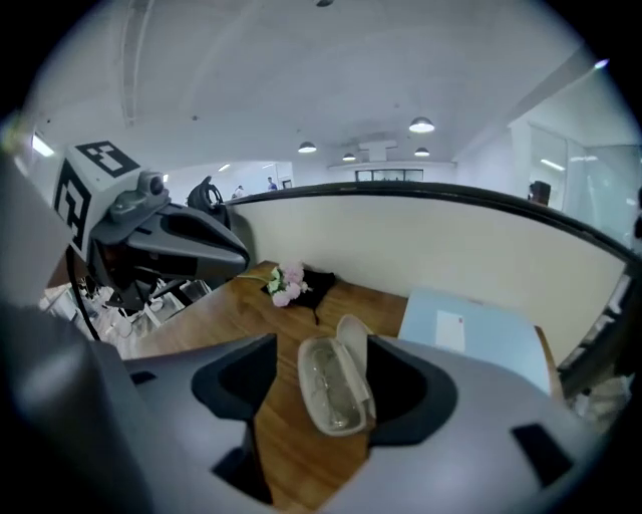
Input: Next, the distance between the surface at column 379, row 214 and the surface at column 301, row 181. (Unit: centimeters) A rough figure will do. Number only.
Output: 690
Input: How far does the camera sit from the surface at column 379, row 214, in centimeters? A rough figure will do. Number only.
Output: 34
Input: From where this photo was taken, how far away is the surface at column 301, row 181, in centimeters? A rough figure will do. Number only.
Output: 627
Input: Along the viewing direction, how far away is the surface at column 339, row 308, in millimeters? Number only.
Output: 371
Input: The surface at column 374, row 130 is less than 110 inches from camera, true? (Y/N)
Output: N
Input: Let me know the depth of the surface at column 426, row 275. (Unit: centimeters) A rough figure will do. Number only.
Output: 32
